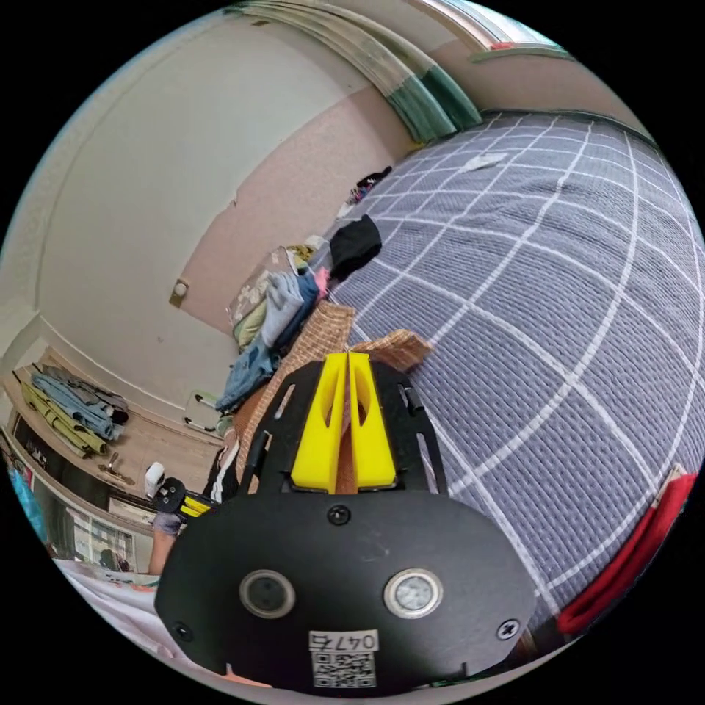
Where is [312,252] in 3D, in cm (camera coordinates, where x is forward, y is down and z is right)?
(101.7, -56.4, -23.5)

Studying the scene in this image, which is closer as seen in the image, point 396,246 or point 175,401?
point 396,246

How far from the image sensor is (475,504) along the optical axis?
18.1cm

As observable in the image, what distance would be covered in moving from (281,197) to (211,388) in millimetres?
1475

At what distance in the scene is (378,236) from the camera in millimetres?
544

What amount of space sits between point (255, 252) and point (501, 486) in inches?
53.97

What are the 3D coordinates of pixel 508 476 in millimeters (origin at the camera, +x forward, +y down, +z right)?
(173, 136, 174)

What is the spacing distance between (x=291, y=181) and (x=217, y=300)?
83.8 centimetres

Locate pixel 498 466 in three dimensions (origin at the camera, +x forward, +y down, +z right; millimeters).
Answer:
(186, 127, 165)

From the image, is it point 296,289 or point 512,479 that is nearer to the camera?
point 512,479

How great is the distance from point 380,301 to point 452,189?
434 millimetres

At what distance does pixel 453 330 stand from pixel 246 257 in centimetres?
120.2

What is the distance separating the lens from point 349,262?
0.566m

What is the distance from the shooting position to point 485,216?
32.3 cm

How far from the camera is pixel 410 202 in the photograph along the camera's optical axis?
0.569 meters

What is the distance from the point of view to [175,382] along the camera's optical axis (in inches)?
49.66

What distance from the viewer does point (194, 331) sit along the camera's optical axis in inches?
44.99

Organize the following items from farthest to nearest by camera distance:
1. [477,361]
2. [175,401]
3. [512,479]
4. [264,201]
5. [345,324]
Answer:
[175,401]
[264,201]
[345,324]
[477,361]
[512,479]

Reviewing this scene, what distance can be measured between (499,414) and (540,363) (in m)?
0.083

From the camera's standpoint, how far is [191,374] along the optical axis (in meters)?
1.291

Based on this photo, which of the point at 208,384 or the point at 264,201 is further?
the point at 208,384

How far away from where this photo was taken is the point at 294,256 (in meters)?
0.927

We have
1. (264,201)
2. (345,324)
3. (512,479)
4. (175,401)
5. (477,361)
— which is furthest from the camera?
(175,401)
